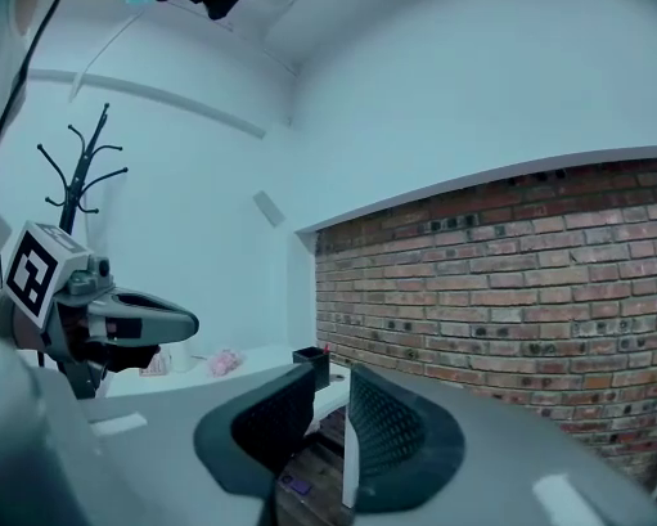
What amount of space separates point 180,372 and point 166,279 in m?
0.439

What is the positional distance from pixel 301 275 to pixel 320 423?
0.968m

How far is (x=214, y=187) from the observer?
3.114 ft

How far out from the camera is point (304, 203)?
3.455 ft

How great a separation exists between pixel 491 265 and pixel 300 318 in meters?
0.935

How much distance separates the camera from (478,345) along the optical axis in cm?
53.6

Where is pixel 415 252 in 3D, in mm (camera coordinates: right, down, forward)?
(355, -44, 748)

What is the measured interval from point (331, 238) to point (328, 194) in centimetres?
26.4

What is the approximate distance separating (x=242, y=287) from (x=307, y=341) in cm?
48.0

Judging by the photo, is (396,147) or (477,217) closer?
(477,217)

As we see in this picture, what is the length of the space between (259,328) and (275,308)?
0.490 feet

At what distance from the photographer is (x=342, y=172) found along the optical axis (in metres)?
0.863

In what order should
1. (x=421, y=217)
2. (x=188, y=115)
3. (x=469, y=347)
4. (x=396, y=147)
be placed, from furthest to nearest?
(x=188, y=115), (x=421, y=217), (x=396, y=147), (x=469, y=347)

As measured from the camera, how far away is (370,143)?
75.4cm

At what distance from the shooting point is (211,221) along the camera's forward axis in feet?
3.042

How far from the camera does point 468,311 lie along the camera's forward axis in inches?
22.83

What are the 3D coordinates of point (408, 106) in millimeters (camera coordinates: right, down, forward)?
(311, -629, 624)

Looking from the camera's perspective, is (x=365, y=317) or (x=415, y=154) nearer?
(x=415, y=154)

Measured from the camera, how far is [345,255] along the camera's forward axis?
1014mm

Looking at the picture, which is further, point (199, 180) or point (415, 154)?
point (199, 180)

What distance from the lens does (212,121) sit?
94.9 centimetres

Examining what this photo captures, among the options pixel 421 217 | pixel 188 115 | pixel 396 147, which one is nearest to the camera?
pixel 396 147

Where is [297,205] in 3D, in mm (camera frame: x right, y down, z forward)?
(-178, -334, 1094)
